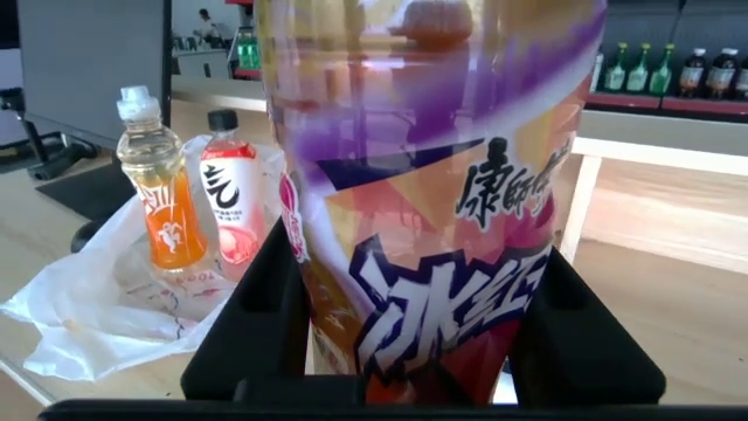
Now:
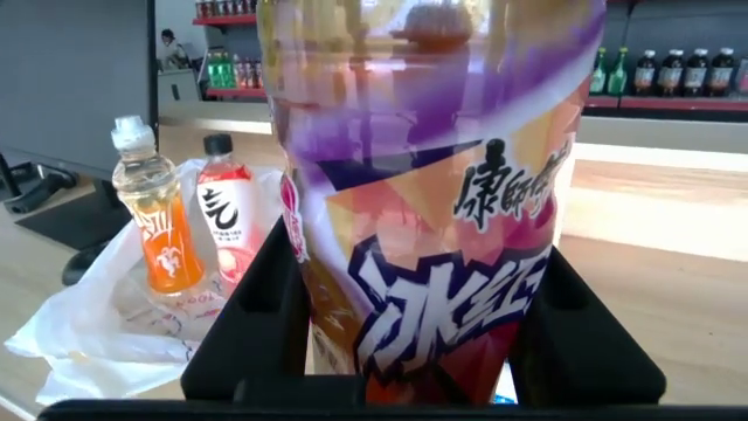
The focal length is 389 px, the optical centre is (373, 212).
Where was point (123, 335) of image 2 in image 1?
[118, 307]
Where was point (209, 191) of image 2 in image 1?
[211, 167]
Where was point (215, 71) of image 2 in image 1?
[245, 52]
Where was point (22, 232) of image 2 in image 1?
[41, 198]
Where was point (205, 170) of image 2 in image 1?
[208, 146]
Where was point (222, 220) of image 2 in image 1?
[223, 199]
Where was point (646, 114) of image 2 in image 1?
[689, 117]
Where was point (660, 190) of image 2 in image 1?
[696, 197]
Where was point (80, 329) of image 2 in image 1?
[76, 298]
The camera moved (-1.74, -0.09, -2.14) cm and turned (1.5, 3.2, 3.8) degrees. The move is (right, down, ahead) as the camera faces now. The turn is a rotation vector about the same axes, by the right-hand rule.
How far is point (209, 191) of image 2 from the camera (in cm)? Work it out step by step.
Same point in image 1: (211, 167)
Lens distortion: small
With the camera's turn undone = (211, 167) rotated by (-1.5, -3.2, -3.8) degrees = (183, 188)
Shift in x = 183 - 209 = -26 px
Pixels from centre = 183 - 373 = -190 px
Depth = (focal length · move right - pixels from centre · move ahead) / shift = (389 · (-1.74) - (-190) · (-2.14)) / (-26) = (-676.86 - 406.6) / (-26) = -1083.46 / (-26) = 41.7 cm
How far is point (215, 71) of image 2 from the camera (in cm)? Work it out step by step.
Same point in image 1: (245, 52)
Lens distortion: small
With the camera's turn undone = (245, 52) rotated by (-1.5, -3.2, -3.8) degrees = (212, 70)
Shift in x = 212 - 215 = -3 px, too small to triangulate
Depth ≈ 206.3 cm
